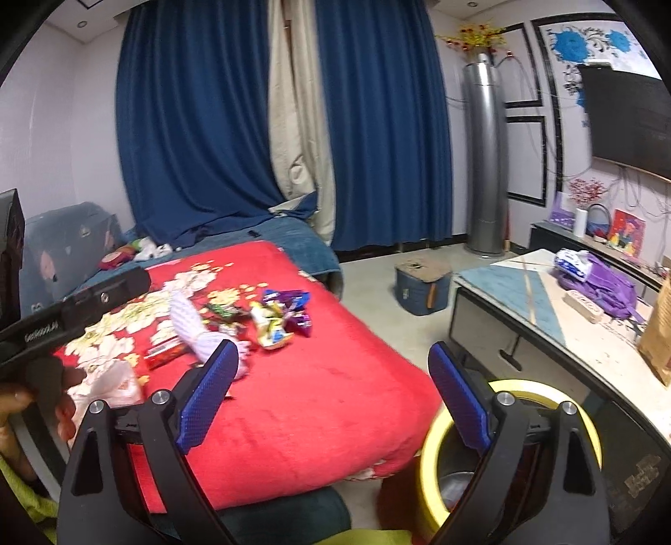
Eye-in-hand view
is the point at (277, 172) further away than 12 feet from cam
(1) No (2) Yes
(1)
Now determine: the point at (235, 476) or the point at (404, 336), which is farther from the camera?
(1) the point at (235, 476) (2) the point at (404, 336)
(2)
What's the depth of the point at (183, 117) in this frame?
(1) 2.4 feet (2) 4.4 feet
(2)
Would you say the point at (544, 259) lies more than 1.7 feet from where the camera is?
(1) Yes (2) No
(1)
